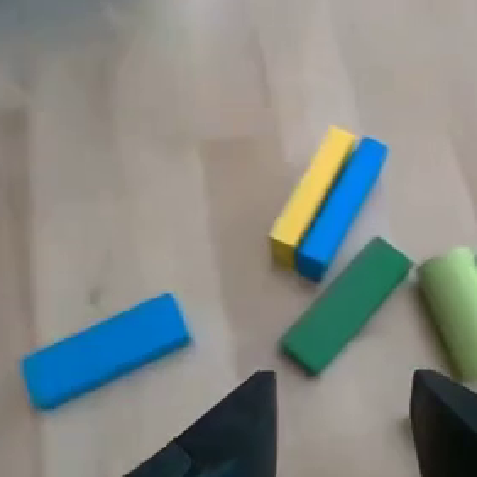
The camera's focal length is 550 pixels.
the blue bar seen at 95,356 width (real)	2.6 cm
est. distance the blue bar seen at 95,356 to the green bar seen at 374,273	13.7 cm
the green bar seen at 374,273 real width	2.4 cm
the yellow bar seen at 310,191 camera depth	27.2 cm
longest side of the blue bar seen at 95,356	7.5 cm
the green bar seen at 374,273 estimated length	7.5 cm
